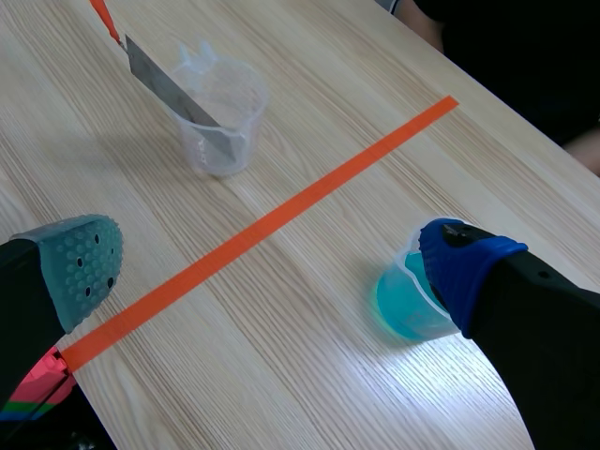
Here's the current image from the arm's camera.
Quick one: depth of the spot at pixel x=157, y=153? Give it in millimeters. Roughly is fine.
394
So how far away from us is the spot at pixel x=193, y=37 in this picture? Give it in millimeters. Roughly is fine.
487
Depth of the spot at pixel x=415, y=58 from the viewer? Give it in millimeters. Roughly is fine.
541
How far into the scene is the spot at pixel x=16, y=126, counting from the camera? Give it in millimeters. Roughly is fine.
381
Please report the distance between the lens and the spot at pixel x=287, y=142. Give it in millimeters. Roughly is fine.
430
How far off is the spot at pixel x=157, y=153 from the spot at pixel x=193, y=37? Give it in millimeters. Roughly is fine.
198
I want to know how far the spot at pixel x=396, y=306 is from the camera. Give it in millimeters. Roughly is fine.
313
